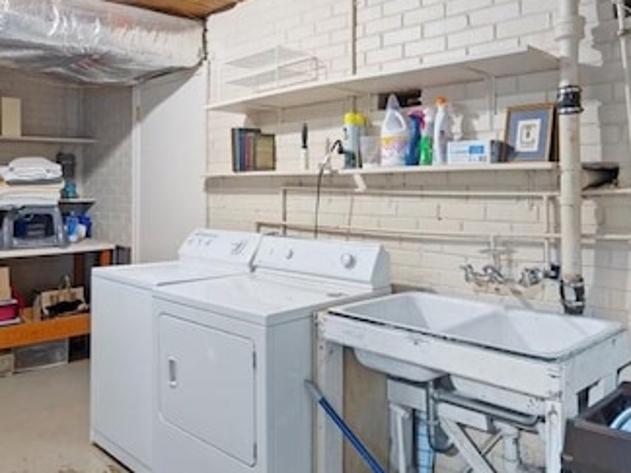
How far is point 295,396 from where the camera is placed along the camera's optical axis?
2175 millimetres

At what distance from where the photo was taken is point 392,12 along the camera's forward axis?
274 centimetres

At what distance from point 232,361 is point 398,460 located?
81 cm

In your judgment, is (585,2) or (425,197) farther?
(425,197)

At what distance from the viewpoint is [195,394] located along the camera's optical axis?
238 centimetres

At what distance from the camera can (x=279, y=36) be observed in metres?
3.34

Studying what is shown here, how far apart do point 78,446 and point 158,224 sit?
1.65 metres

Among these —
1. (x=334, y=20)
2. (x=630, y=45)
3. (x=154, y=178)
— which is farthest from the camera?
(x=154, y=178)

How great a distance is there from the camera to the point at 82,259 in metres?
5.10

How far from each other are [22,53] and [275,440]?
2672 millimetres

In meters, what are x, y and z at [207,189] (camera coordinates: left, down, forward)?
(0.72, -0.32, 3.86)

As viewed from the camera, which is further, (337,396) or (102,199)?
(102,199)

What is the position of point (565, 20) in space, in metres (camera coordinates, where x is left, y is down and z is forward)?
(-0.89, -0.78, 2.04)

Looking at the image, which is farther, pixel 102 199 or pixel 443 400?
pixel 102 199

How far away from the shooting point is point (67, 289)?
14.8ft

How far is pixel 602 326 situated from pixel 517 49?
3.21ft

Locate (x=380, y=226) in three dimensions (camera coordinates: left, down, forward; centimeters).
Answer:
(-32, -6, 286)

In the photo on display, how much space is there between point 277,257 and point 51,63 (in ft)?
6.48

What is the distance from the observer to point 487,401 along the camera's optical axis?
2036 mm

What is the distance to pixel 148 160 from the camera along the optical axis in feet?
14.5

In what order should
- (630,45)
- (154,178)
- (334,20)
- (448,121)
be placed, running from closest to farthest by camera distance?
(630,45) → (448,121) → (334,20) → (154,178)

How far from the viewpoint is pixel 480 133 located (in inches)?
96.8

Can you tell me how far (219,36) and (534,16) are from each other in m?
2.18
